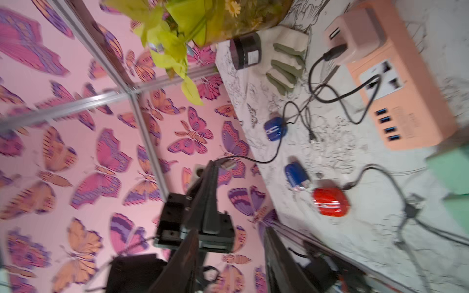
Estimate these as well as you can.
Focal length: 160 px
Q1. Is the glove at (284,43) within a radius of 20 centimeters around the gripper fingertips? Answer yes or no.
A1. no

